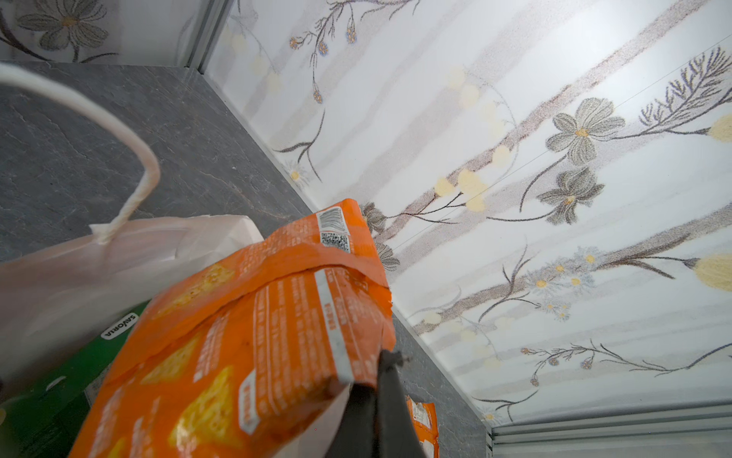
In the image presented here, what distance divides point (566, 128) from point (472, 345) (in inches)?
20.44

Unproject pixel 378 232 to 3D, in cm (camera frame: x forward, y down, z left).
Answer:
(63.2, 2.8, -0.7)

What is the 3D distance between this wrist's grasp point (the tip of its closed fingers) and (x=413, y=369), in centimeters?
59.6

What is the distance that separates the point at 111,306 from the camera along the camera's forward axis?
0.18m

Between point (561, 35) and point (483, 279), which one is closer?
point (561, 35)

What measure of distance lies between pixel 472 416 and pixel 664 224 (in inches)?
23.43

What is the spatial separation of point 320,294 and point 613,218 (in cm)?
57.9

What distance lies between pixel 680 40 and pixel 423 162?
0.39 metres

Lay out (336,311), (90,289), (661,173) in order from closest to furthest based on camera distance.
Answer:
(336,311), (90,289), (661,173)

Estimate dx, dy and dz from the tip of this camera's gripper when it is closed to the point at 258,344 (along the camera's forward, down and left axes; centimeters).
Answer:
(-0.3, -0.9, 4.0)

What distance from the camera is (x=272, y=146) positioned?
0.63 metres

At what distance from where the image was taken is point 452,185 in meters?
0.53

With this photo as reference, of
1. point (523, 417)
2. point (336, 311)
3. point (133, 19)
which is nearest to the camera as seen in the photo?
point (336, 311)

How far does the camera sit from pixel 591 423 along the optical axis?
2.054 ft

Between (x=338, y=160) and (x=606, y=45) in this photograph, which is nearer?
(x=606, y=45)

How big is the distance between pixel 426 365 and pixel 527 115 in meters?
0.57

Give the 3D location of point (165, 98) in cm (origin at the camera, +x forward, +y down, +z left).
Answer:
(47.9, -21.0, 39.1)

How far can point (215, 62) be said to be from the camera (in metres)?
0.58

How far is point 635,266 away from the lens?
486 millimetres

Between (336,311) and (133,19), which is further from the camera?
(133,19)

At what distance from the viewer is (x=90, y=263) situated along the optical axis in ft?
0.43

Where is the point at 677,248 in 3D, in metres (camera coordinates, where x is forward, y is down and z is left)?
(0.451, 0.047, -0.527)

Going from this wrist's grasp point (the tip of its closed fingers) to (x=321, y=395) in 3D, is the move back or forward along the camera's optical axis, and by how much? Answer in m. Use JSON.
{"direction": "back", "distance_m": 0.017}

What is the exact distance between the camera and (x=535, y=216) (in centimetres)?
50.8

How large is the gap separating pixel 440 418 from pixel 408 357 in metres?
0.17

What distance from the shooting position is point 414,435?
0.199ft

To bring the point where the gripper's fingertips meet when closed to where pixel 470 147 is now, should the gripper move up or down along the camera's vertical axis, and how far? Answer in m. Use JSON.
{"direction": "up", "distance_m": 0.180}
